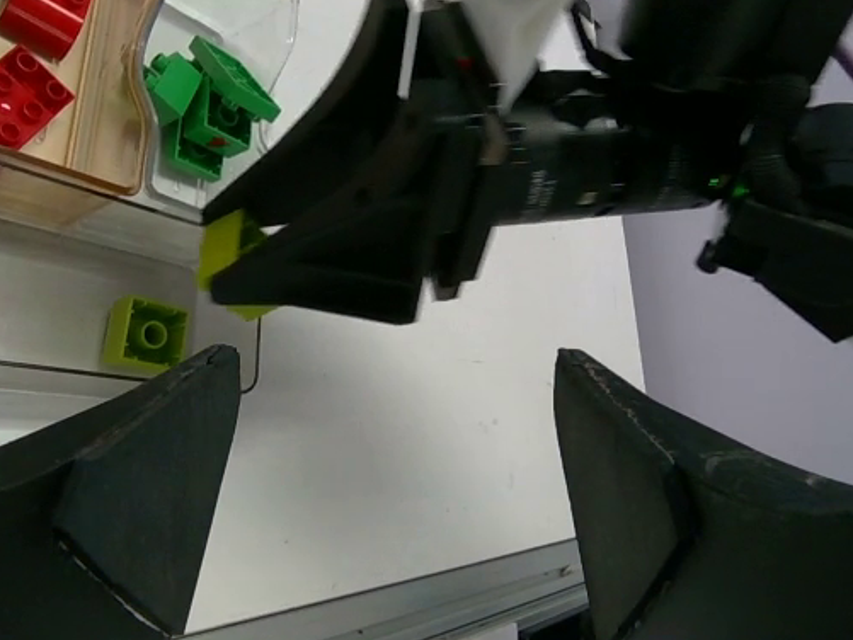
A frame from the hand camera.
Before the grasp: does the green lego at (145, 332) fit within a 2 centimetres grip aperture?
no
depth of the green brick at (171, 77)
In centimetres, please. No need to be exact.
34 centimetres
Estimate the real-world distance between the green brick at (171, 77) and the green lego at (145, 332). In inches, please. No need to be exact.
5 inches
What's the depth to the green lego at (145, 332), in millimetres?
337 millimetres
